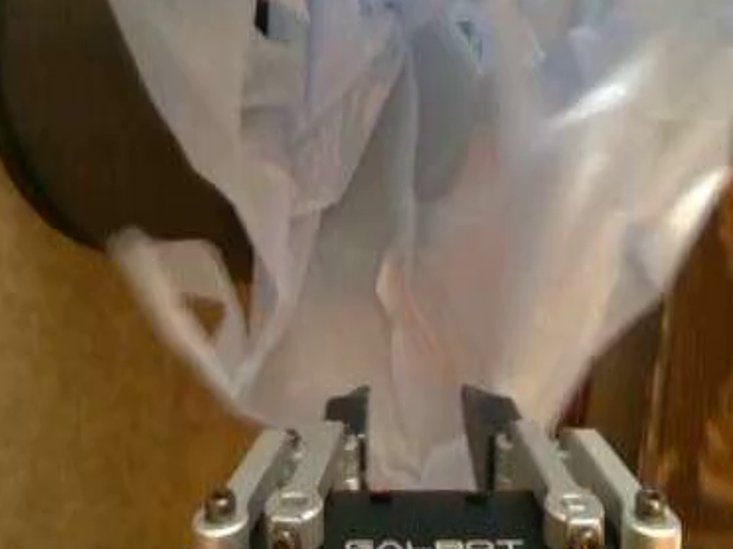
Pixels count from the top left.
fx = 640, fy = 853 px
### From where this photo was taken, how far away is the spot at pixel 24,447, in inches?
19 inches

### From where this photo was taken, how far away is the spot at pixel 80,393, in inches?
20 inches

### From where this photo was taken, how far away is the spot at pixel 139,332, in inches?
22 inches

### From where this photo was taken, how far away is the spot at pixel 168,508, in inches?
23 inches

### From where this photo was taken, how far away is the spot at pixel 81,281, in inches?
20 inches

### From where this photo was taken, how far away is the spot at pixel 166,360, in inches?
22 inches

